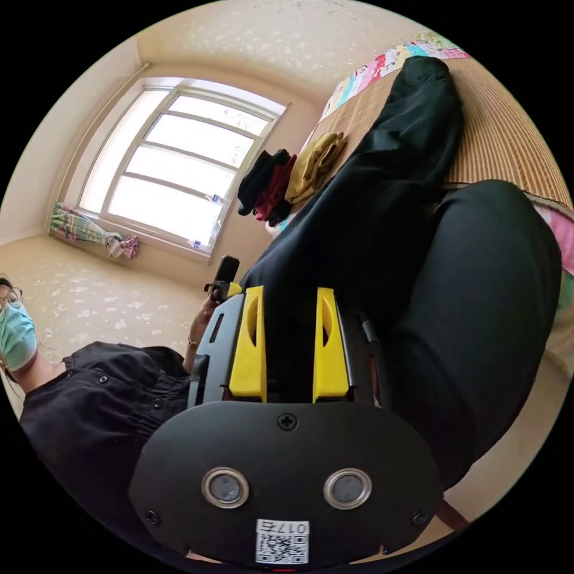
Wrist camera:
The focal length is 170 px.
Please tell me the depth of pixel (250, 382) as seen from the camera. Roughly 6.1 centimetres.
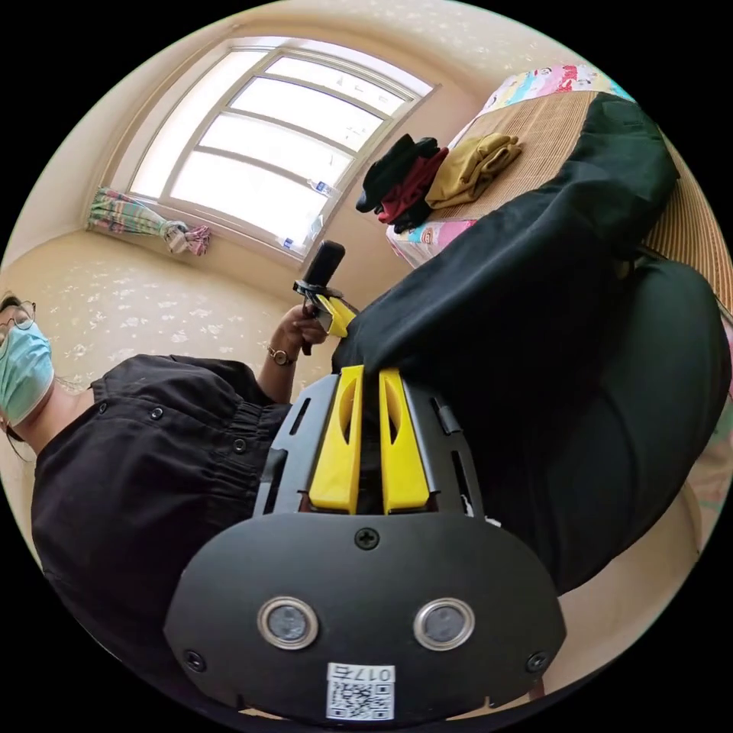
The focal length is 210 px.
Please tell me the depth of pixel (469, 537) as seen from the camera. Roughly 4.3 centimetres.
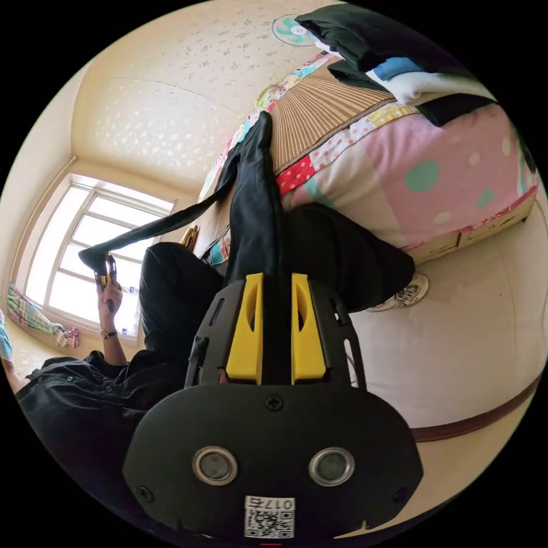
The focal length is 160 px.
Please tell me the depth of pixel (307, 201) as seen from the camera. Roughly 20.6 centimetres.
